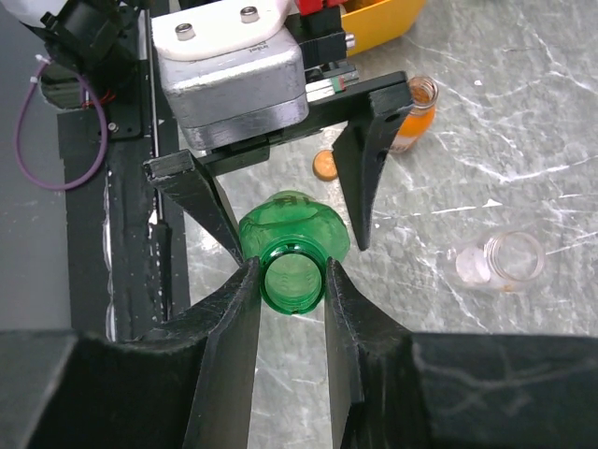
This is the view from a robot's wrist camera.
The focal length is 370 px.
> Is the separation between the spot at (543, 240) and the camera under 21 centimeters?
No
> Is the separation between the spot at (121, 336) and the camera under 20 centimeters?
No
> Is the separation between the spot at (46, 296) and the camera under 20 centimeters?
No
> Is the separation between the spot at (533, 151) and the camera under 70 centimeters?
Yes
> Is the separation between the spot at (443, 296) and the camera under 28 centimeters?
No
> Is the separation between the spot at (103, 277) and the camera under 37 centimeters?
No
